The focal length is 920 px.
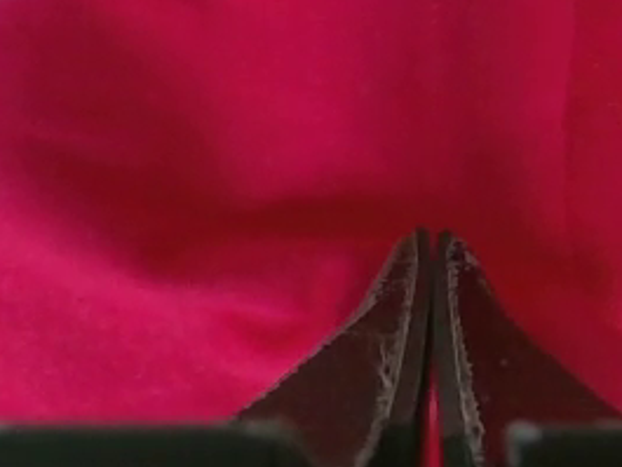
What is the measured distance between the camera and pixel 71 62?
6.22 inches

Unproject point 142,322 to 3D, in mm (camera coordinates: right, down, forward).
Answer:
(-29, 15, 170)

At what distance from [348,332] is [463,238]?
6.1 cm

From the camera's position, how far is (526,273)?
0.533 ft

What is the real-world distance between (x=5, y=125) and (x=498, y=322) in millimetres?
96

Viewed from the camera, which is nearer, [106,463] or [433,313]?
[106,463]

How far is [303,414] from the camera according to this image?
8.3 cm

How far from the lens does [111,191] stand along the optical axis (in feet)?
0.54

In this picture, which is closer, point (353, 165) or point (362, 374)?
point (362, 374)

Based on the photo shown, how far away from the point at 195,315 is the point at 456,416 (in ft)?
0.30

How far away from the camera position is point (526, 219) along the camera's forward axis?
0.16 m

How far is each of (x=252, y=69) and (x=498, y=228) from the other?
0.167ft

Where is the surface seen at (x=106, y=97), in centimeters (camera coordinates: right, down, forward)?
(-3.4, -2.3, 15.9)

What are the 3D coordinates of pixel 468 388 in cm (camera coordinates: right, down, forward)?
(1.5, 1.4, 8.7)

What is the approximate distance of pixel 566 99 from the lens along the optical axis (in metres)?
0.15

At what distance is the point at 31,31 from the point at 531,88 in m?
0.08

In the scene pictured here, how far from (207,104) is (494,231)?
0.177 feet

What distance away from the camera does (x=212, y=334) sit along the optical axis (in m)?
0.17

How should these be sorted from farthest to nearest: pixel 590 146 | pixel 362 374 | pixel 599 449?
pixel 590 146, pixel 362 374, pixel 599 449

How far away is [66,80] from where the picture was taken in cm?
15.9

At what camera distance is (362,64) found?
154 mm

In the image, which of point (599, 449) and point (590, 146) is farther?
point (590, 146)

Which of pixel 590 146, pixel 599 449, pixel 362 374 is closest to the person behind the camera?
pixel 599 449
